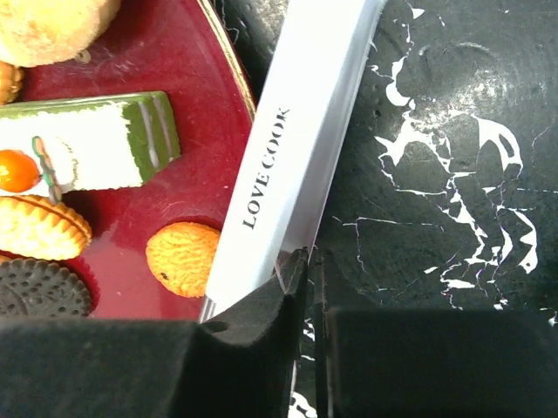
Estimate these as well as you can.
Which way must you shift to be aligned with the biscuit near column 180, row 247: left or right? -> left
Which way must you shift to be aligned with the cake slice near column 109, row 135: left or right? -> left
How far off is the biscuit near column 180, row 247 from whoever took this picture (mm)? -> 170 mm
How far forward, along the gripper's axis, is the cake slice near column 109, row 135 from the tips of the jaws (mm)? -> 12 mm
